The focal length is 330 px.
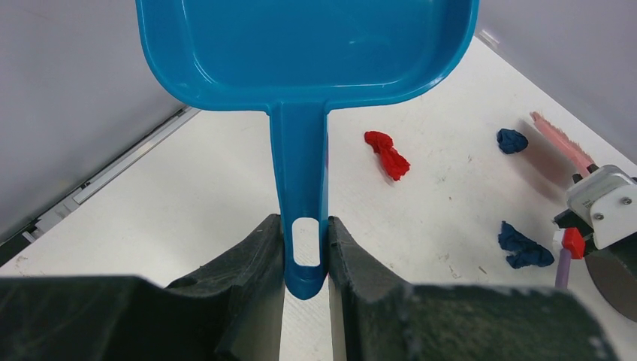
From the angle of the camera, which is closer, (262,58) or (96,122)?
(262,58)

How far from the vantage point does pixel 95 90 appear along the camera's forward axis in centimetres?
29.6

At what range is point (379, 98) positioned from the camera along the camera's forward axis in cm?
10.9

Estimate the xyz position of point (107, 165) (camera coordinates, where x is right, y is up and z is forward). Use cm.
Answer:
(-23.9, 2.2, 36.7)

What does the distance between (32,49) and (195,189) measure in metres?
0.180

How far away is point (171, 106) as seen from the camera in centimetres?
40.5

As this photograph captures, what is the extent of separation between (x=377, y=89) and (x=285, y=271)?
0.075 meters

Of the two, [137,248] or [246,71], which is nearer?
[246,71]

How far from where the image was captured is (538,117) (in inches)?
18.13

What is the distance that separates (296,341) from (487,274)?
9.87 inches

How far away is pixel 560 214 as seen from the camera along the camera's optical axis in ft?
0.866

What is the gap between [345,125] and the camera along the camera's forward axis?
436 millimetres

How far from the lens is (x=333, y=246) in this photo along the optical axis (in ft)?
0.346

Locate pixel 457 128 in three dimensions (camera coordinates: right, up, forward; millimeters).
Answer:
(209, 82, 479)

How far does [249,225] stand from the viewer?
14.19 inches

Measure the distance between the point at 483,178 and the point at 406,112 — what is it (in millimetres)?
144

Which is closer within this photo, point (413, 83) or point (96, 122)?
point (413, 83)

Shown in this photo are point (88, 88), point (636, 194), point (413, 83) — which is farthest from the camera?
point (88, 88)

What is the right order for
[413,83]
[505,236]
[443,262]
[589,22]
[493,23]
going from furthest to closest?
1. [493,23]
2. [589,22]
3. [505,236]
4. [443,262]
5. [413,83]

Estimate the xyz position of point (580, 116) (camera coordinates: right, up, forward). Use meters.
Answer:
(0.457, 0.118, 0.557)

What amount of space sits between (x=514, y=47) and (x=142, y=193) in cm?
63.4

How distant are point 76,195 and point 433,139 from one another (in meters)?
0.443

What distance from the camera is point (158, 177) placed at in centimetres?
35.6
